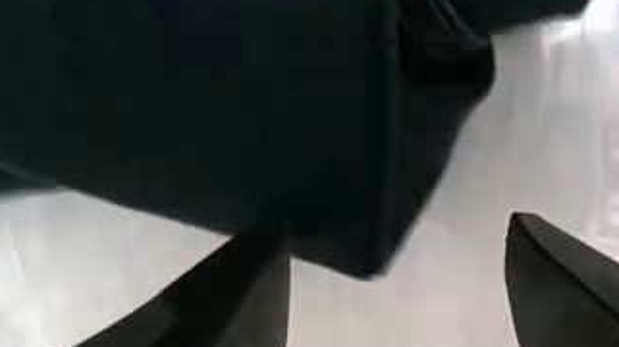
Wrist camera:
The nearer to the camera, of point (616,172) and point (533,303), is point (533,303).
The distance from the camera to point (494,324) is one hundred fifty-three millimetres.
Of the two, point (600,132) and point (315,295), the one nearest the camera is point (600,132).
